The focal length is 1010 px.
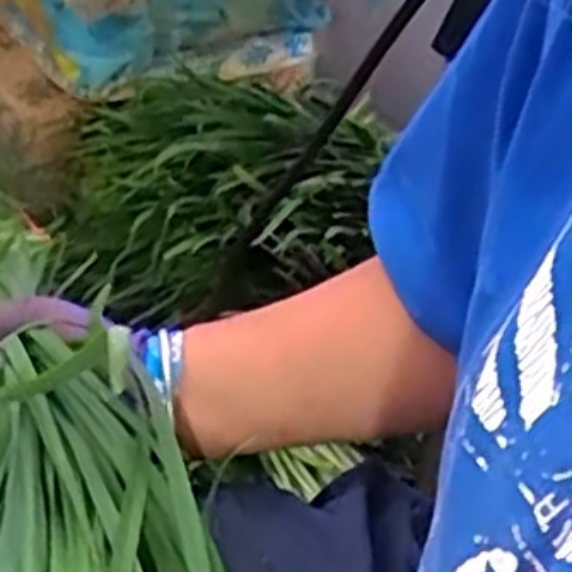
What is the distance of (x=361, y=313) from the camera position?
18.57 inches

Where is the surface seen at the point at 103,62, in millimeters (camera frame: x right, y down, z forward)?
(-179, -219, 972)

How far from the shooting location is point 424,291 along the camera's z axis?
0.432 m

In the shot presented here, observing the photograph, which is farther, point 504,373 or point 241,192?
point 241,192

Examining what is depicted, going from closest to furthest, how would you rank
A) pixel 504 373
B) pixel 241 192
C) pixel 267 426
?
pixel 504 373 → pixel 267 426 → pixel 241 192

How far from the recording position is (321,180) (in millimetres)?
940

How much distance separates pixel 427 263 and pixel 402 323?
1.92 inches

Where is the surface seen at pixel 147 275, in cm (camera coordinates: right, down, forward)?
(-13.1, -1.0, 94.8)

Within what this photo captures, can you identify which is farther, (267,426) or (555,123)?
(267,426)

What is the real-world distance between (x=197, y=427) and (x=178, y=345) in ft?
0.131

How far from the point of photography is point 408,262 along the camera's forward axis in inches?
17.33

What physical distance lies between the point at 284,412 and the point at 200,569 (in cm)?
10.7

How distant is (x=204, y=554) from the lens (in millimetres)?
369

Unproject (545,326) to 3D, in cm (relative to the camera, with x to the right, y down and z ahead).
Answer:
(6.5, 1.0, 26.0)

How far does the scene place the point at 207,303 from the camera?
891mm

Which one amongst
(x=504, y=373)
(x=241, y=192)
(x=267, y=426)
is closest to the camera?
(x=504, y=373)

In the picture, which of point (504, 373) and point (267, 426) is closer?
point (504, 373)

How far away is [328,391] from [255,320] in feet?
0.161

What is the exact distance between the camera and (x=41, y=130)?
3.368ft

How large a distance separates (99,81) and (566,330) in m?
0.810

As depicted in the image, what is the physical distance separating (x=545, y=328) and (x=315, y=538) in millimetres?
200

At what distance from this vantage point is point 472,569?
0.892 feet

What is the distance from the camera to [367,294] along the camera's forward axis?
0.475 metres
